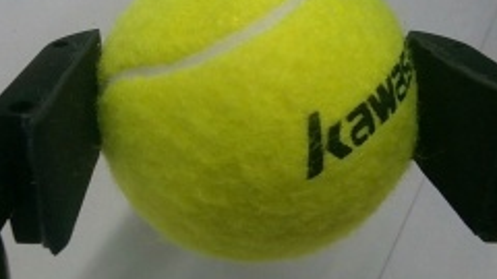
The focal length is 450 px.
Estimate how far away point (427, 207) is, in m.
0.18
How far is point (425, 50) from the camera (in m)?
0.09
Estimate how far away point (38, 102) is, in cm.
7.2
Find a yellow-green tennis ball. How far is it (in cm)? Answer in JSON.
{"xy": [257, 96], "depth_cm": 6.2}
